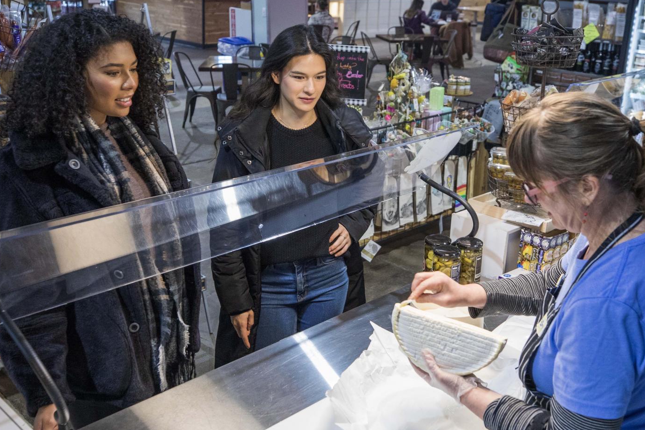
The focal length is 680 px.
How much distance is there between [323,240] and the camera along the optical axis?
7.88 ft

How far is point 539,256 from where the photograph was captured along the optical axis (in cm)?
239

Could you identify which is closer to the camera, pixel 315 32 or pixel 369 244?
pixel 315 32

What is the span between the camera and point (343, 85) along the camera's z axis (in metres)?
4.56

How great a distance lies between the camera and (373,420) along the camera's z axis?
1511 mm

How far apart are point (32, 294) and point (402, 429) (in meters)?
0.82

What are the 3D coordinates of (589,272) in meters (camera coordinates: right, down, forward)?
(0.45, 0.10, 1.15)

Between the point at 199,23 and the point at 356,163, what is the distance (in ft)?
45.3

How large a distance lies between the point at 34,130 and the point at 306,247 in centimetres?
101

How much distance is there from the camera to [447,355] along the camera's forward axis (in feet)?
4.66

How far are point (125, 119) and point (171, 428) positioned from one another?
2.98 feet

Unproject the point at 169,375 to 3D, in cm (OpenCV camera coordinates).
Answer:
(-46, 48, 200)

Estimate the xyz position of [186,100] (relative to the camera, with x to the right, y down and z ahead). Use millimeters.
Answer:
(-1780, -1495, 8891)

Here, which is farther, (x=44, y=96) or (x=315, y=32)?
(x=315, y=32)

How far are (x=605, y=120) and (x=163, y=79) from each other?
144 centimetres

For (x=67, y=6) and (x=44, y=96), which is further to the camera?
(x=67, y=6)

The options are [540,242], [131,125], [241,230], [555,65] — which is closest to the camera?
[241,230]

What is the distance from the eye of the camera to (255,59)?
8131mm

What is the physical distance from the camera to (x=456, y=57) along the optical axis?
13.1 m

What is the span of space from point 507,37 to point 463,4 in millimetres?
13577

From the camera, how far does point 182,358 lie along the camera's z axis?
201 cm

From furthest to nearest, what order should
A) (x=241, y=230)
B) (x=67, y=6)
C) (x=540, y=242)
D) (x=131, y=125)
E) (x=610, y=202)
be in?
(x=67, y=6) > (x=540, y=242) > (x=131, y=125) > (x=241, y=230) > (x=610, y=202)

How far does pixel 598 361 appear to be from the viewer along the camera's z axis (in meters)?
1.08
